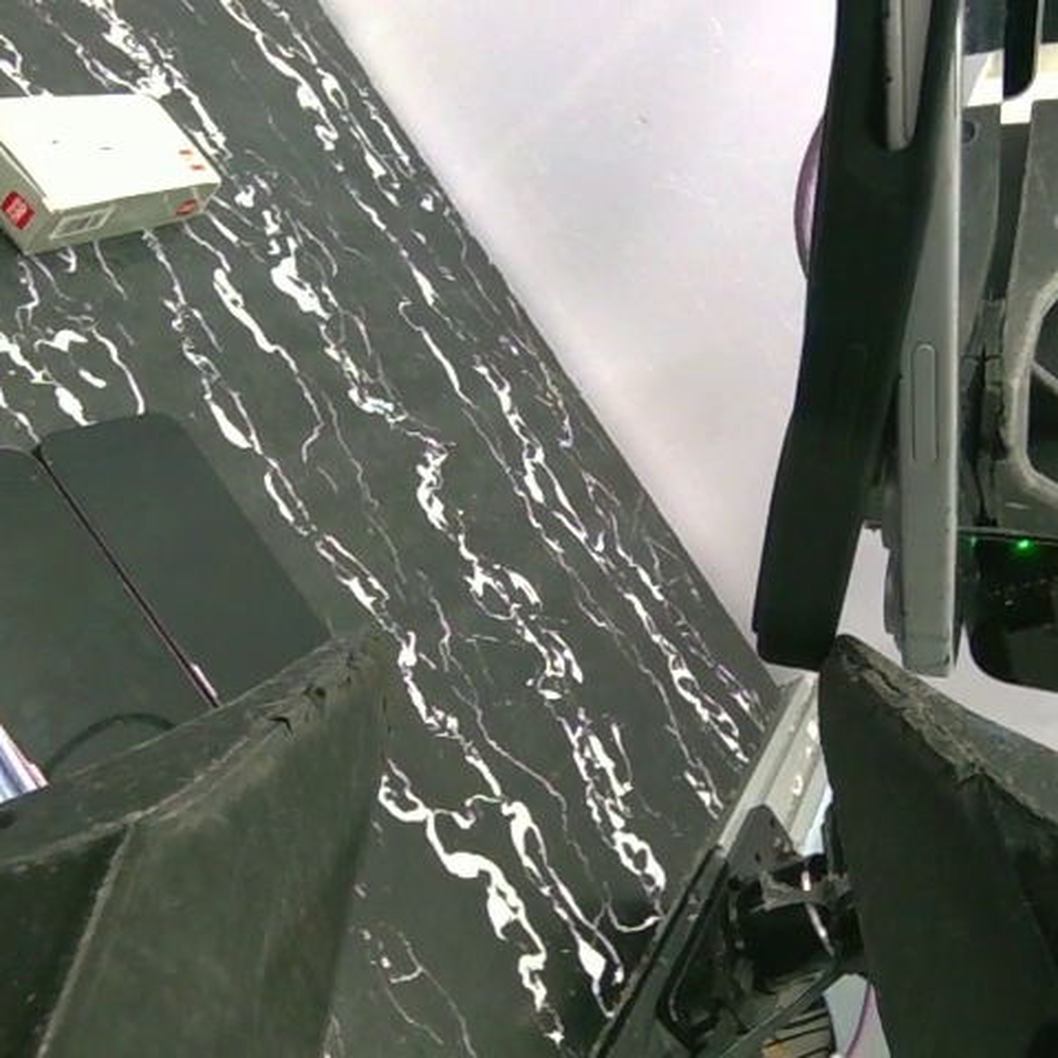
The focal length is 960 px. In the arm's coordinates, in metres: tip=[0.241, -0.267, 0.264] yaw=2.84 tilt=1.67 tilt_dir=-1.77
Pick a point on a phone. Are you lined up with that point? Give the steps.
Phone: at (926, 331)
Going straight down, the gripper lands at: (602, 651)
Error right in the picture ≈ -0.013 m (as if seen from straight overhead; perspective puts the point's pixel right of the landing spot)
Error up in the picture ≈ 0.004 m
Picture right, in the arm's axes = (cos(yaw), sin(yaw)) = (cos(2.84), sin(2.84)) = (-0.955, 0.297)
Picture up, in the arm's axes = (-sin(yaw), cos(yaw)) = (-0.297, -0.955)
Move = error right · picture right + error up · picture up = -0.013 · (-0.955, 0.297) + 0.004 · (-0.297, -0.955) = (0.011, -0.008) m
New position = tip + move = (0.241, -0.267) + (0.011, -0.008) = (0.252, -0.275) m
Distance to move = √(0.011² + (-0.008)²) = 0.014 m
Lined up (within 0.02 m)? 0.014 < 0.02, so yes
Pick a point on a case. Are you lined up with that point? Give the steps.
Case: at (20, 578)
Going straight down, the gripper lands at: (602, 651)
Error right in the picture ≈ -0.050 m
Error up in the picture ≈ 0.140 m
Picture right, in the arm's axes = (cos(yaw), sin(yaw)) = (cos(2.84), sin(2.84)) = (-0.955, 0.297)
Picture up, in the arm's axes = (-sin(yaw), cos(yaw)) = (-0.297, -0.955)
Move = error right · picture right + error up · picture up = -0.050 · (-0.955, 0.297) + 0.140 · (-0.297, -0.955) = (0.006, -0.149) m
New position = tip + move = (0.241, -0.267) + (0.006, -0.149) = (0.247, -0.416) m
Distance to move = √(0.006² + (-0.149)²) = 0.149 m
Lined up (within 0.02 m)? 0.149 ≥ 0.02, so no
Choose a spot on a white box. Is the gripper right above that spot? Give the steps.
White box: at (76, 166)
Going straight down, the gripper lands at: (602, 651)
Error right in the picture ≈ -0.125 m
Error up in the picture ≈ 0.319 m
Picture right, in the arm's axes = (cos(yaw), sin(yaw)) = (cos(2.84), sin(2.84)) = (-0.955, 0.297)
Picture up, in the arm's axes = (-sin(yaw), cos(yaw)) = (-0.297, -0.955)
Move = error right · picture right + error up · picture up = -0.125 · (-0.955, 0.297) + 0.319 · (-0.297, -0.955) = (0.025, -0.342) m
New position = tip + move = (0.241, -0.267) + (0.025, -0.342) = (0.266, -0.609) m
Distance to move = √(0.025² + (-0.342)²) = 0.343 m
Lined up (within 0.02 m)? 0.343 ≥ 0.02, so no
